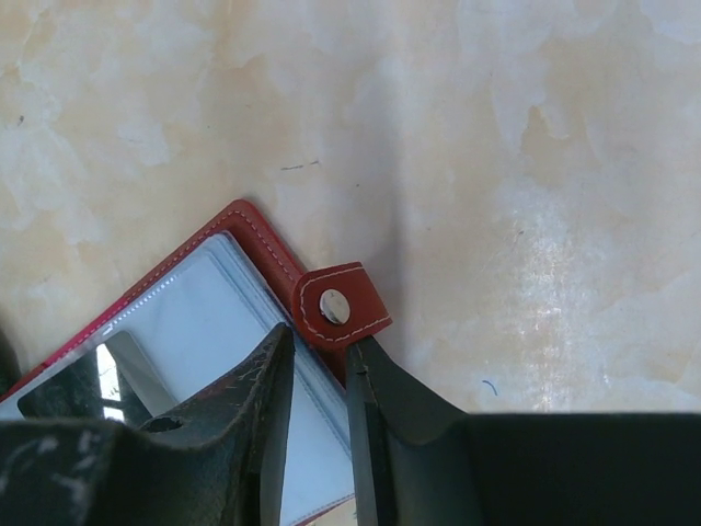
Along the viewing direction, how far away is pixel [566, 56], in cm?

13.8cm

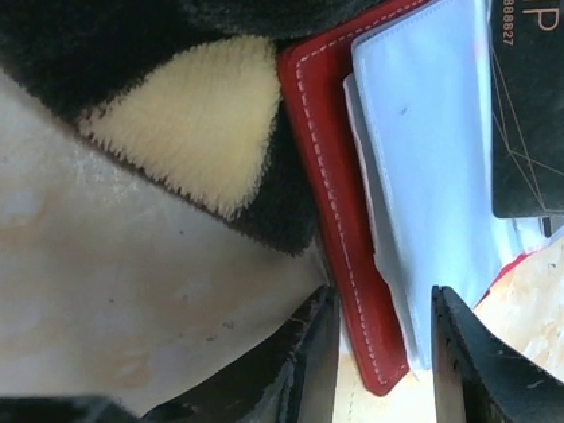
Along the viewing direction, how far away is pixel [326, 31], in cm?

12.6cm

